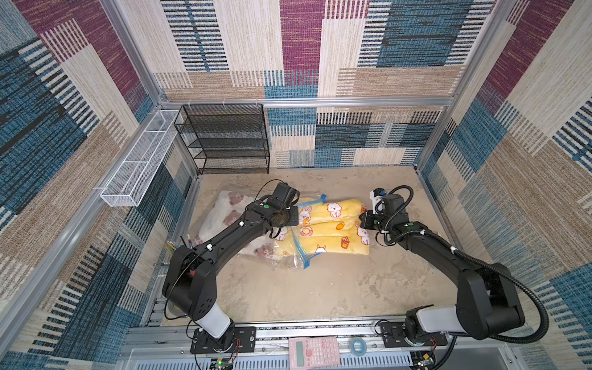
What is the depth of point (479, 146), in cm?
84.5
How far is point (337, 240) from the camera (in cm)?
88.7
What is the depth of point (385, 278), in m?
0.870
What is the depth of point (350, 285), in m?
0.858
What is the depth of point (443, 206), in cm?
108.0
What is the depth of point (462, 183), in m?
0.951
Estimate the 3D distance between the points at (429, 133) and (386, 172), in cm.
26.4
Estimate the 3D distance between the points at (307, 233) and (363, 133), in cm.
55.8
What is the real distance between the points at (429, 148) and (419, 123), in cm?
16.5
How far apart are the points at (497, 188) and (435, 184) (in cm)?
36.4
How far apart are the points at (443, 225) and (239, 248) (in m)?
0.960
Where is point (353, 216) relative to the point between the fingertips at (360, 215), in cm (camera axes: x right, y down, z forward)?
-3.0, 0.3, -0.5
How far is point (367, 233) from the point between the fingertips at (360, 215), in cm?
7.4
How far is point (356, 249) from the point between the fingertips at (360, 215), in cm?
13.0
